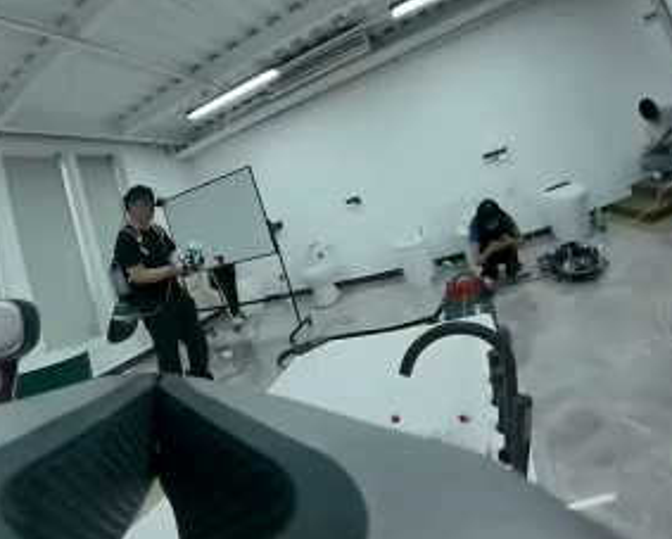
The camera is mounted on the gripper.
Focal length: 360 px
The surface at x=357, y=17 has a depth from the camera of 359.3 centimeters.
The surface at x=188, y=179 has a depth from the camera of 496.1 centimeters.
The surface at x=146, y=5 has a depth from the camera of 193.6 centimeters.
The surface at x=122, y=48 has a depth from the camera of 227.8 centimeters.
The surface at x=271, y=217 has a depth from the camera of 516.4 centimeters.
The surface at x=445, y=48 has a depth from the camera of 422.3 centimeters.
